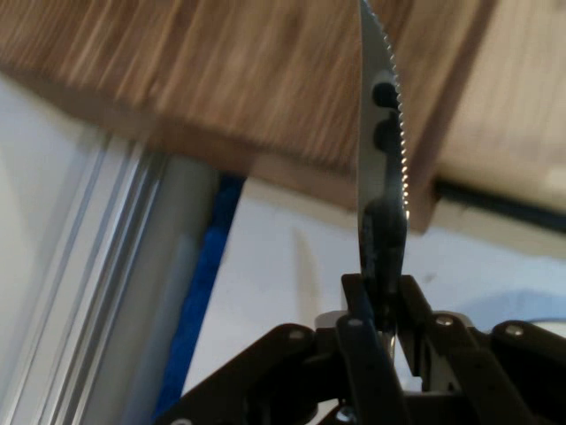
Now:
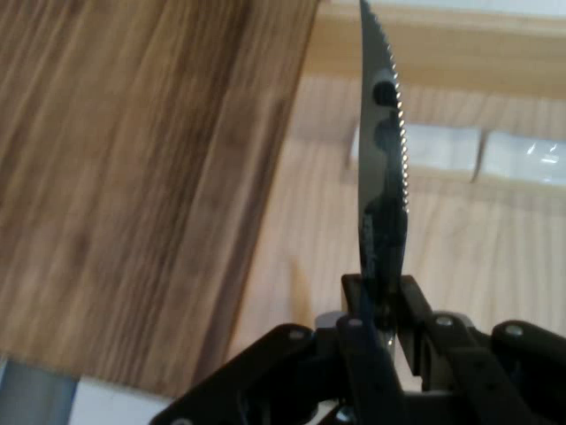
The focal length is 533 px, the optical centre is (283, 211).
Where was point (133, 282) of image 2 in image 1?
[349, 63]
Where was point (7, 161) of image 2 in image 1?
out of view
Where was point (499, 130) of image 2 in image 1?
out of view
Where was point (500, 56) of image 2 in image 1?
out of view
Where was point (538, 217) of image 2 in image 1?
out of view
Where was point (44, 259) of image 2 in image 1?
[253, 37]
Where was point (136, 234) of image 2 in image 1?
[354, 15]
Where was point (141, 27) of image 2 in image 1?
out of view
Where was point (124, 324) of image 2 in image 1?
[337, 104]
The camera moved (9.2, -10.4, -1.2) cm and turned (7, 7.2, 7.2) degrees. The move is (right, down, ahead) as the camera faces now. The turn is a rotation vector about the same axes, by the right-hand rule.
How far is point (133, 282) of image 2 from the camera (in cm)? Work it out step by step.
Match in image 1: (349, 63)
Lens distortion: small
Without the rotation = (349, 63) rotated by (-7, -7.2, -7.2) degrees = (267, 129)
Disparity in y = 129 - 282 = -153 px
Pixels from centre = 129 - 211 = -82 px
Depth = (focal length * move down - pixels from centre * move ahead) / disparity = (533 * (-10.4) - (-82) * (-1.2)) / (-153) = (-5543.2 - 98.4) / (-153) = -5641.6 / (-153) = 36.9 cm
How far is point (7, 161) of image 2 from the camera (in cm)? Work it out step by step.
Match in image 1: out of view, so can't triangulate
Depth ≈ 42.3 cm
